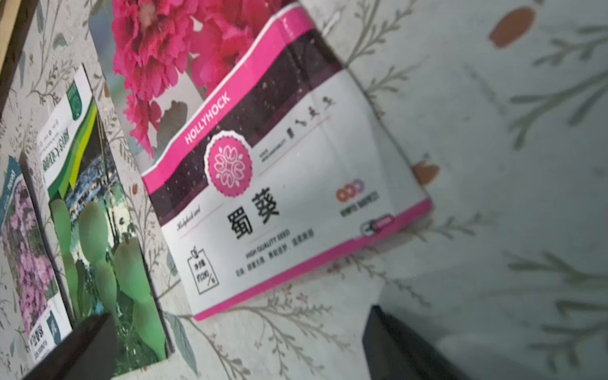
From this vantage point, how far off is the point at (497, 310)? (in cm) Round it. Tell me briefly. I'd estimate 9 cm.
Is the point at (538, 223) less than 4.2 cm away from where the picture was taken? no
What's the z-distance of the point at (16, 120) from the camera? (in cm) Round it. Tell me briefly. Around 27 cm.
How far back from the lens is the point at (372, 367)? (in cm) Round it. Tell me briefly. 11 cm from the camera.
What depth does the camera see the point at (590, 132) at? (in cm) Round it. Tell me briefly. The point at (590, 132) sits about 8 cm away.
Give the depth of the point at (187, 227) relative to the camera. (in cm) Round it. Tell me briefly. Around 15 cm.
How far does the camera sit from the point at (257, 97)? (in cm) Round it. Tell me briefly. Looks like 12 cm.
